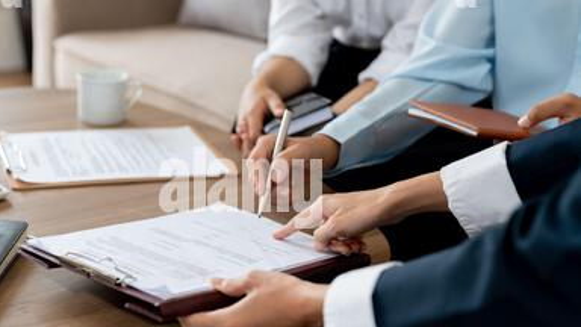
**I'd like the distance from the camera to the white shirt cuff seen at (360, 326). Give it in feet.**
4.3 ft

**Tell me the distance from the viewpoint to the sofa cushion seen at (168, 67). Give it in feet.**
9.9 ft

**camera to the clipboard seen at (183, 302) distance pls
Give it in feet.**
4.6 ft

